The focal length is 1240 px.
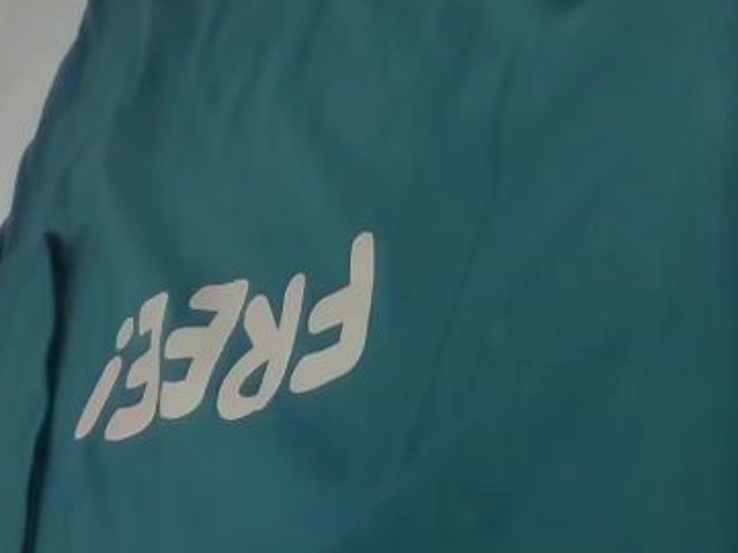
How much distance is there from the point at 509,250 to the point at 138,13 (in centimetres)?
37.6

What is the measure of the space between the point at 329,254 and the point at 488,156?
0.225ft

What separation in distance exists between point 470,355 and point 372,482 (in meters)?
0.042

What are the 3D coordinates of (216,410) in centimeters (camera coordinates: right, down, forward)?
(-4.9, 4.3, 39.8)

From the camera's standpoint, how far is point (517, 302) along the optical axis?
301mm

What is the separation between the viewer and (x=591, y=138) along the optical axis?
0.311m

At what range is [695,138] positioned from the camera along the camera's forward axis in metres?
0.274

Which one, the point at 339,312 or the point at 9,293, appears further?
the point at 9,293

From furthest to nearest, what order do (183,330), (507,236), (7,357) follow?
(7,357)
(183,330)
(507,236)

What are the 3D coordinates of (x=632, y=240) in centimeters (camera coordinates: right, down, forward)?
(5.9, -0.8, 27.8)

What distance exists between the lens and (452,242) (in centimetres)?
33.9

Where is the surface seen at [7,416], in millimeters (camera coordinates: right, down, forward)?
(-155, 61, 543)

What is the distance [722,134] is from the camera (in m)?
0.266

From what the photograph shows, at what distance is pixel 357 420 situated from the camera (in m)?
0.337

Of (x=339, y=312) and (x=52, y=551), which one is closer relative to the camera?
(x=339, y=312)

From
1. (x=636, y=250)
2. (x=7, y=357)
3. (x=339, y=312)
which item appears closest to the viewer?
(x=636, y=250)

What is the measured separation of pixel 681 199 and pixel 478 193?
3.17 inches

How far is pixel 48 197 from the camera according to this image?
0.622m

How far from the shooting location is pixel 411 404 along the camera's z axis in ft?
1.052

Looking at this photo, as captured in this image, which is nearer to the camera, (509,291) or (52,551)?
(509,291)

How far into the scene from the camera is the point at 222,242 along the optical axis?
450 millimetres

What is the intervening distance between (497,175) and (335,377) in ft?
0.244

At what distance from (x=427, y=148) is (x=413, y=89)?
0.098ft
